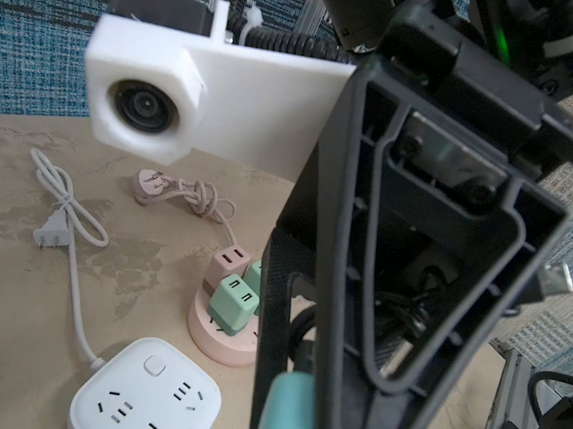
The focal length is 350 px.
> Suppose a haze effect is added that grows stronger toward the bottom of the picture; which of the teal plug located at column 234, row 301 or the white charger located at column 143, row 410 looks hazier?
the white charger
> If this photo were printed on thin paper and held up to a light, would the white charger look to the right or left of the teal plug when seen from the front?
left
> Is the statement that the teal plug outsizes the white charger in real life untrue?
yes
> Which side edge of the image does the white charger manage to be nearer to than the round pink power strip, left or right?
left
